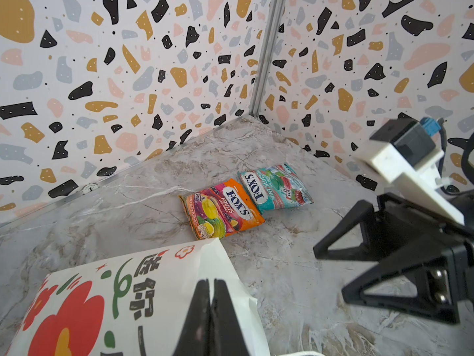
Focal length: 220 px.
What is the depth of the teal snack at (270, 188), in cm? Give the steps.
True size ≈ 14.1 cm
Edge pixels: (249, 193), (302, 182)
Size in the image = √((302 - 249)² + (193 - 182)²) = 54 px
Distance = focal length × true size / size in the image = 220 × 14.1 / 54 = 57.4 cm
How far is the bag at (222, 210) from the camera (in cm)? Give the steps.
True size ≈ 12.0 cm
Edge pixels: (214, 185), (230, 234)
Size in the image = √((230 - 214)² + (234 - 185)²) = 52 px
Distance = focal length × true size / size in the image = 220 × 12.0 / 52 = 50.8 cm
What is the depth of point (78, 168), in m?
0.518
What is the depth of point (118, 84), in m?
0.479
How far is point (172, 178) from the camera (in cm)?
57.5
